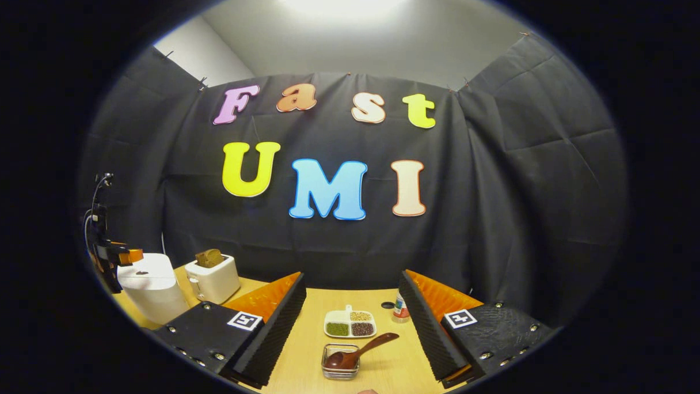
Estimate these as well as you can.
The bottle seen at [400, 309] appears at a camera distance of 45.6 centimeters.
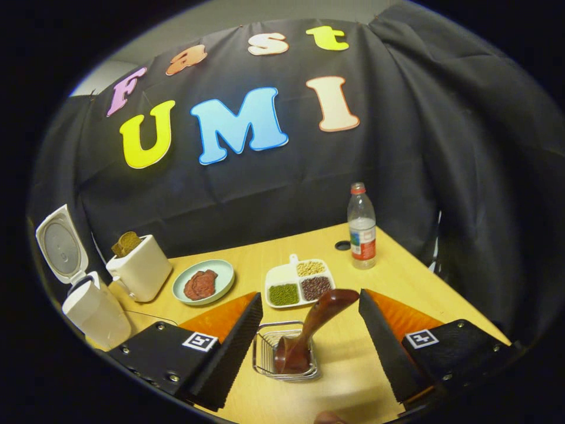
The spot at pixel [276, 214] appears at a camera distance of 75.6 centimeters.
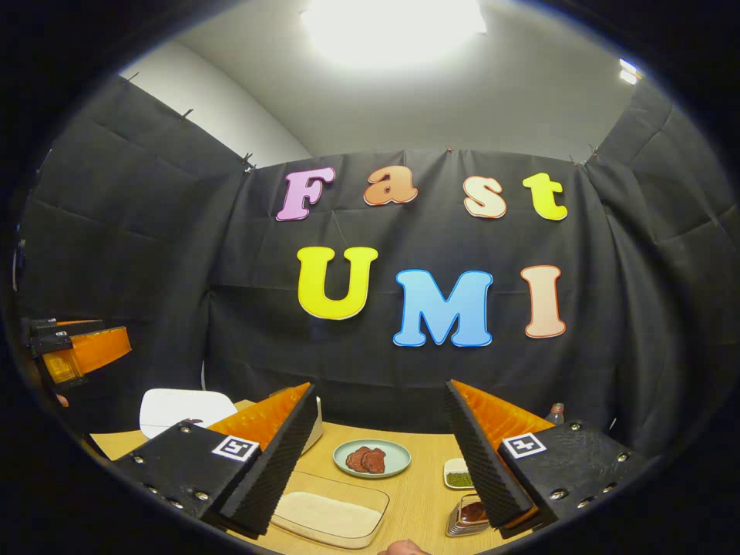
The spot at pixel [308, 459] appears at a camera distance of 48.3 centimeters.
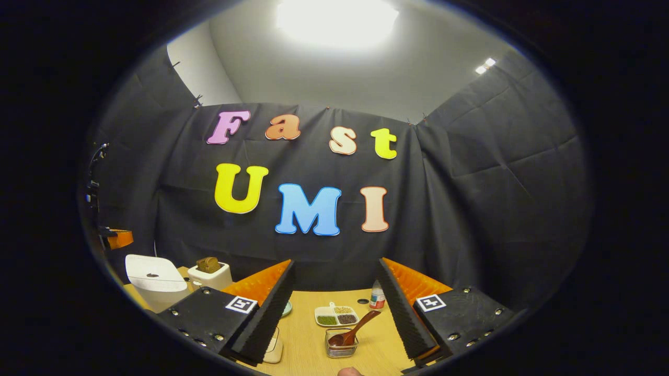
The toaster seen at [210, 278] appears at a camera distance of 39.8 centimeters.
